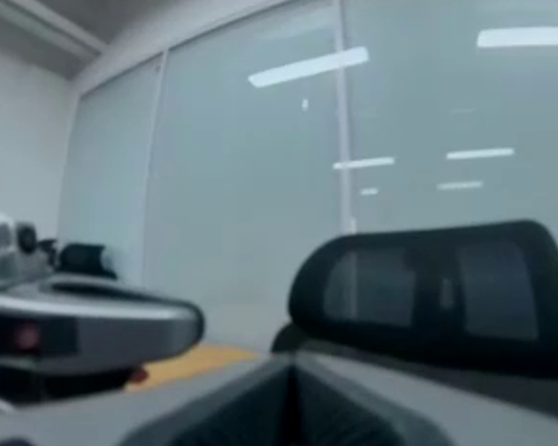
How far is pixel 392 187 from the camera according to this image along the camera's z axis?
36.57 inches

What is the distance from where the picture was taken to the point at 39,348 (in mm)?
99

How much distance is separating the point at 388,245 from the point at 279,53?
3.714ft

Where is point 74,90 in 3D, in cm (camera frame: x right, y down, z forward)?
(-172.0, -110.2, 204.7)

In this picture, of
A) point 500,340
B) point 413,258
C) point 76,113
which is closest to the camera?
point 500,340

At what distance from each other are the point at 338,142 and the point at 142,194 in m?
1.03

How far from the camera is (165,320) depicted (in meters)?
0.12

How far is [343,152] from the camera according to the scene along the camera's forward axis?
1007 mm

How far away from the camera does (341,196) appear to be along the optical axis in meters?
0.99

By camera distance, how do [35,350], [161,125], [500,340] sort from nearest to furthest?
[35,350] → [500,340] → [161,125]

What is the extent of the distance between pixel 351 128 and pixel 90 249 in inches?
58.09

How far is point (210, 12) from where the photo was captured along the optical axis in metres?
1.42

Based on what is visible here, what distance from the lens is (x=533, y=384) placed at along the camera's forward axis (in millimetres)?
229

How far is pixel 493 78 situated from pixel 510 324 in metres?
0.97

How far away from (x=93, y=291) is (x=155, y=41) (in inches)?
78.61

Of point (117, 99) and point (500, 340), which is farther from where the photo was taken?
point (117, 99)

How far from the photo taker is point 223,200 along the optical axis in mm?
1205

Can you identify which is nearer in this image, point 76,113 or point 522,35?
point 522,35

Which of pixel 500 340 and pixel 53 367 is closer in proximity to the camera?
pixel 53 367

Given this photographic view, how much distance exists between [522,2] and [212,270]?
1.66m

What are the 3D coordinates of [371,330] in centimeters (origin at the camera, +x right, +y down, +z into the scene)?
(12.0, 14.2, 36.1)

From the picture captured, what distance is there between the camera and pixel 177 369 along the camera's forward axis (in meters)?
0.84

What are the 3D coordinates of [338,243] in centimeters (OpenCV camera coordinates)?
(8.4, 2.9, 40.8)
